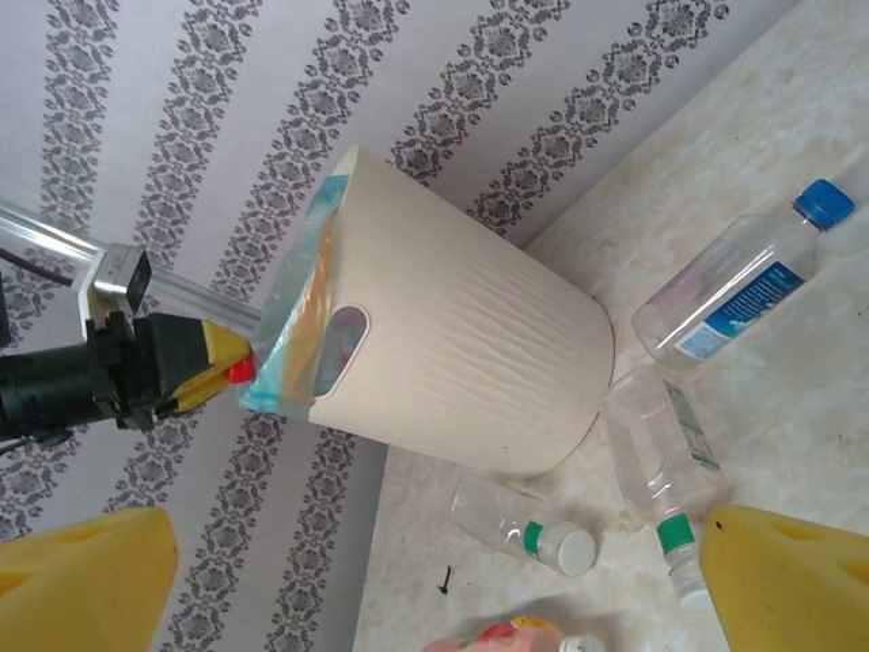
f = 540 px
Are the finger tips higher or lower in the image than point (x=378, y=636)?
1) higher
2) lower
1)
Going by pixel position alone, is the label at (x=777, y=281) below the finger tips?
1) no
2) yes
1)
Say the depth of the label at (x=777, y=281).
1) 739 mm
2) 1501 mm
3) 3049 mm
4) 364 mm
4)
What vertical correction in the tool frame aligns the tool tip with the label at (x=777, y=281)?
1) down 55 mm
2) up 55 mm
1)
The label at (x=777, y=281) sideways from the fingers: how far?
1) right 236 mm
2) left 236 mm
1)
